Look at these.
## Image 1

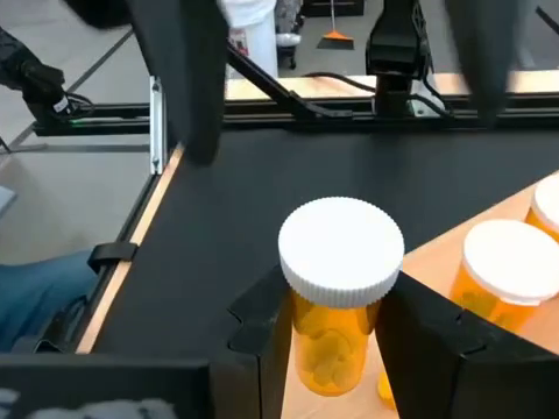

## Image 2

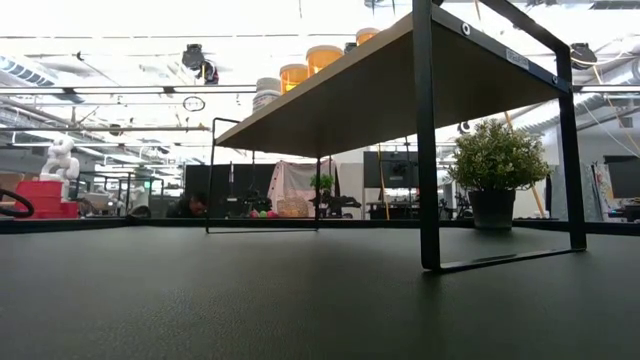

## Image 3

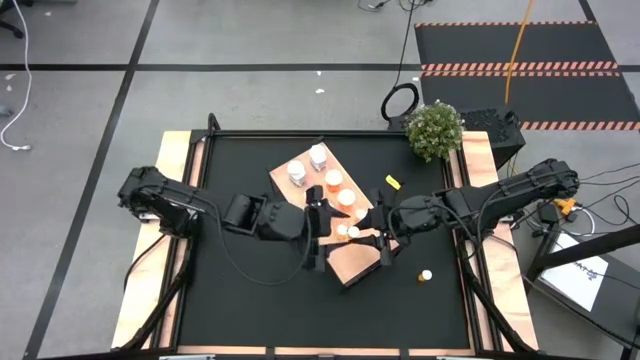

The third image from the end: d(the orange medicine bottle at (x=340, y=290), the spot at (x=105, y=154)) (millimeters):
2299
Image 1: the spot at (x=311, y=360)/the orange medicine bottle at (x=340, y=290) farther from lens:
spot at (x=311, y=360)
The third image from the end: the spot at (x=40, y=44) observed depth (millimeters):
3181
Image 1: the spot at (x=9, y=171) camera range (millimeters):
2105
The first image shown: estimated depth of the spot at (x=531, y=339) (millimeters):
212
